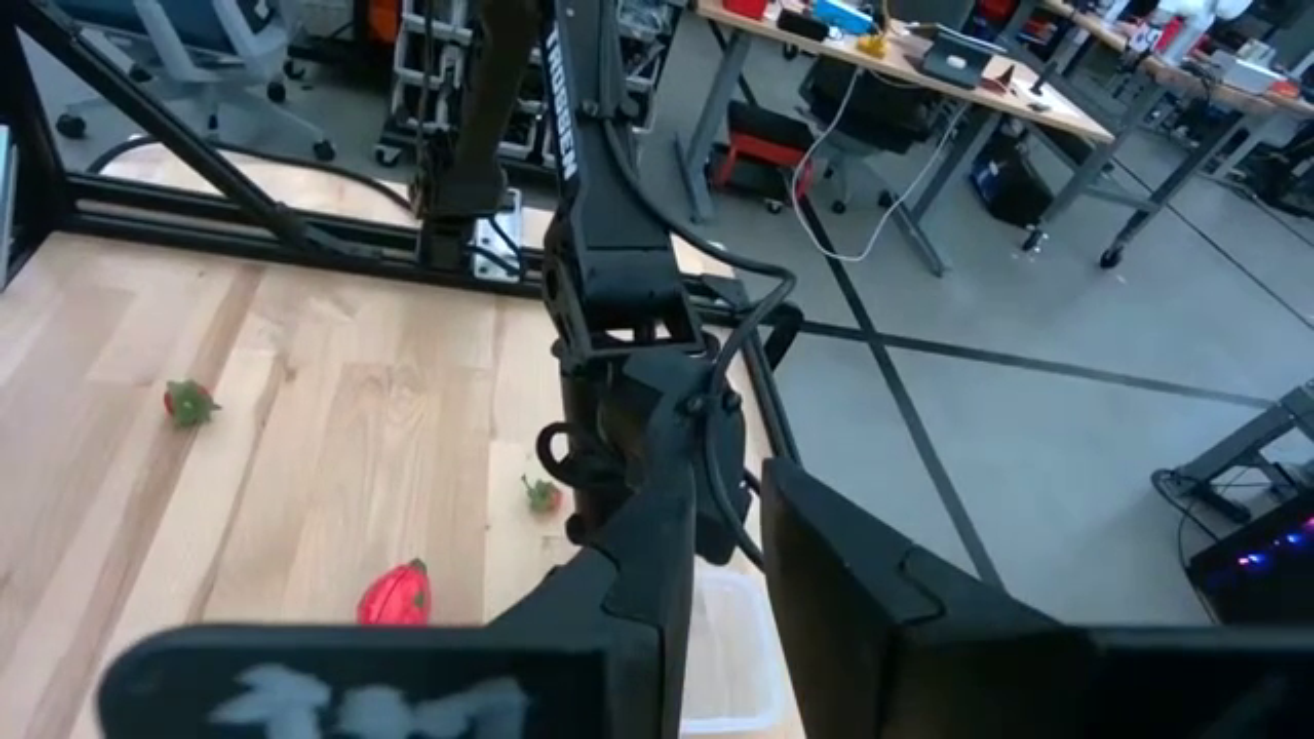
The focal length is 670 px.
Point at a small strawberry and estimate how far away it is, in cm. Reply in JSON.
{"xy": [189, 403], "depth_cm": 52.6}
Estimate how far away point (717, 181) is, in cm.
297.1
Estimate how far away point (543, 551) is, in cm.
56.4
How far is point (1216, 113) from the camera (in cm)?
398.6
